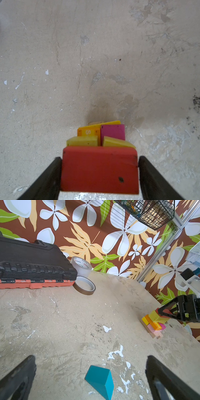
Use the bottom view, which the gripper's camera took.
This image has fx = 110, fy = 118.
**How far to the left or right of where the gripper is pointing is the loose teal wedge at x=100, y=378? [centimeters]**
Right: 2 centimetres

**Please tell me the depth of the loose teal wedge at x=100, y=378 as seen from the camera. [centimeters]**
20 centimetres

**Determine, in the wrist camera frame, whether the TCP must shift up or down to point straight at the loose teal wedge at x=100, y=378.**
Down

